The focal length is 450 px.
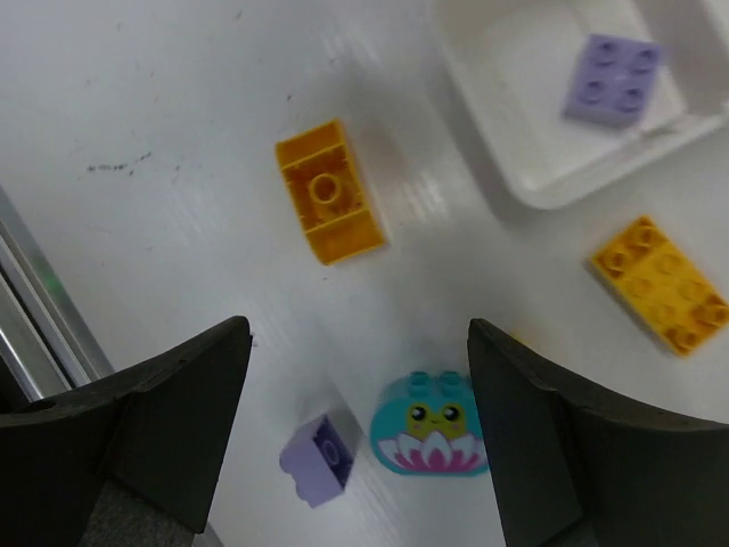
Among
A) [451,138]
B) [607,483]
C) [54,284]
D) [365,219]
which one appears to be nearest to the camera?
[607,483]

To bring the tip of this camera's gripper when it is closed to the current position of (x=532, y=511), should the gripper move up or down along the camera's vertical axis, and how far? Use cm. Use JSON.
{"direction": "down", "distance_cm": 3.0}

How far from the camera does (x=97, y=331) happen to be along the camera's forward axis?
258 mm

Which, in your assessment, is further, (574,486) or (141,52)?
(141,52)

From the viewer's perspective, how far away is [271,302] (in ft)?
0.798

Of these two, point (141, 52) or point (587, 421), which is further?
point (141, 52)

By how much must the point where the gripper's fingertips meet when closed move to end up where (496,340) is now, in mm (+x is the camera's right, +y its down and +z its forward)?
(38, 0, -30)

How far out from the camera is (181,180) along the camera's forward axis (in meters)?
0.244

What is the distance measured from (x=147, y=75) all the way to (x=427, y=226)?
0.570 ft

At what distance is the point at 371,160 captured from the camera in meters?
0.231

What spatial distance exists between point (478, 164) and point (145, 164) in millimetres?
181

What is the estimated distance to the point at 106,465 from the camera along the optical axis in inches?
2.83

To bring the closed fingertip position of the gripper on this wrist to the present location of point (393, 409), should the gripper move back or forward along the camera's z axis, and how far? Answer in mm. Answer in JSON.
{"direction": "forward", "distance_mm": 59}

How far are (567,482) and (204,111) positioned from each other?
24.0 centimetres

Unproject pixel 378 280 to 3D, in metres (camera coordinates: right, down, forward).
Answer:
(0.002, 0.006, 0.235)

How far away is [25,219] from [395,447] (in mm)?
246

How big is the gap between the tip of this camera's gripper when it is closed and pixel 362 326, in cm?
8.9

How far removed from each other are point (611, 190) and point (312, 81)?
0.525ft

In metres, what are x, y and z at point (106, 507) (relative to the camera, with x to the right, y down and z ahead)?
(-0.044, 0.039, 0.073)

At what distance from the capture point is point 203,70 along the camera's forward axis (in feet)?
0.781

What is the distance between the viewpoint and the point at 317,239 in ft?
0.656

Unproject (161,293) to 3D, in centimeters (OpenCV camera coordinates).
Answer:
(-12.0, 1.3, 25.1)

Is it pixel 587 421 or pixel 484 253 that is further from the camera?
pixel 484 253

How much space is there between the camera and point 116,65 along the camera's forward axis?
0.244 metres

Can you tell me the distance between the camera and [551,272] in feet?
0.734

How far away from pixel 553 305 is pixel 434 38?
0.482 ft

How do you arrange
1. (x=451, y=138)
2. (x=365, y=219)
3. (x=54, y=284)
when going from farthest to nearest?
(x=54, y=284) → (x=451, y=138) → (x=365, y=219)
